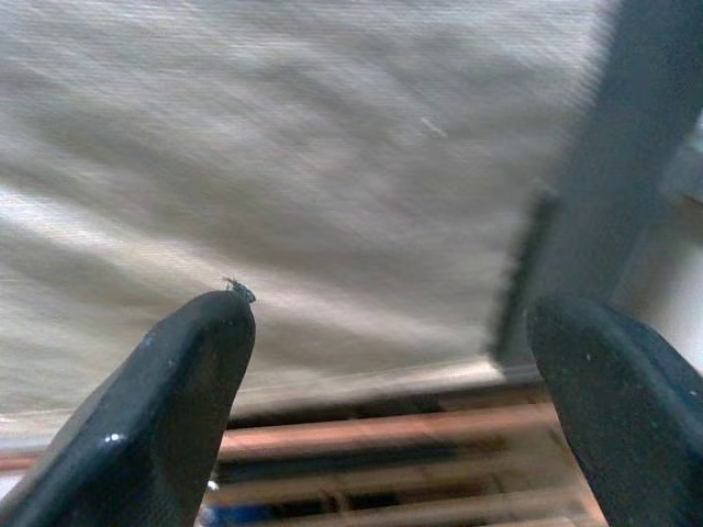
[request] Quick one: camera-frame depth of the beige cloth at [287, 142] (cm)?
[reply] 17.8cm from the camera.
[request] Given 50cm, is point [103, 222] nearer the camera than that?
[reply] Yes.
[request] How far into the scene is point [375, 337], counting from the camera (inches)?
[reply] Somewhere near 9.6in.
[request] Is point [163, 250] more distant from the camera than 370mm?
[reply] No.
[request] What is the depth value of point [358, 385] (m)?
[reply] Its depth is about 0.267m.
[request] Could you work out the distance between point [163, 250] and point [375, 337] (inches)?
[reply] Somewhere around 4.6in.
